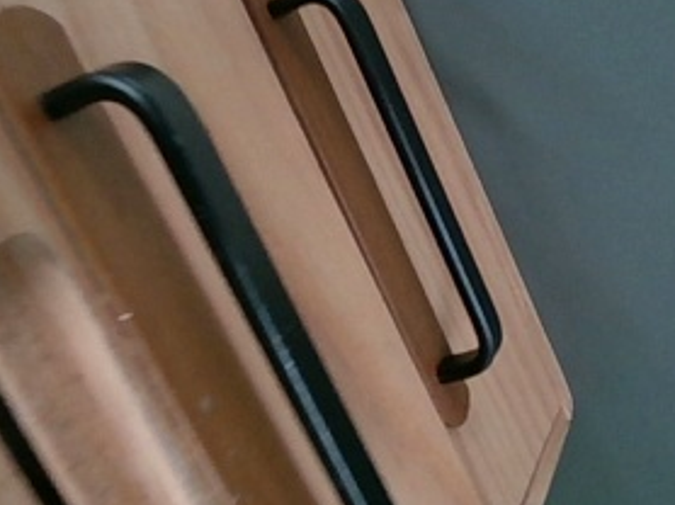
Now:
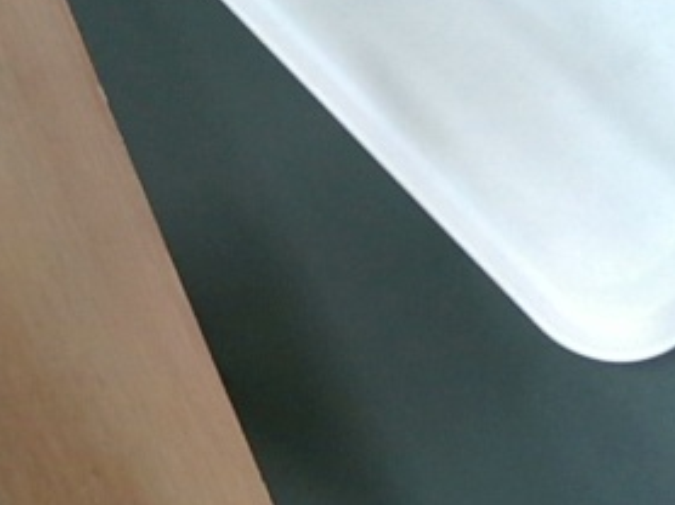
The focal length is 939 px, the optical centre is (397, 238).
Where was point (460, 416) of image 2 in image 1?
out of view
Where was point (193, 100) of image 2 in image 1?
out of view
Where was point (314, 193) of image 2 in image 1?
out of view
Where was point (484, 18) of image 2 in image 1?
out of view
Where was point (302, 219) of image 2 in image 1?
out of view
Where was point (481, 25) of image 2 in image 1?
out of view
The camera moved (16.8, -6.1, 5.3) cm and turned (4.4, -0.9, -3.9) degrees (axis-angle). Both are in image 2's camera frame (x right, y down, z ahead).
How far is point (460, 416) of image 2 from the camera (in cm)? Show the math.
In image 1: out of view, so can't triangulate
Depth by eye ≈ 37.5 cm
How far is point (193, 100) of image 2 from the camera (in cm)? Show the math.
In image 1: out of view, so can't triangulate
Depth by eye ≈ 37.9 cm
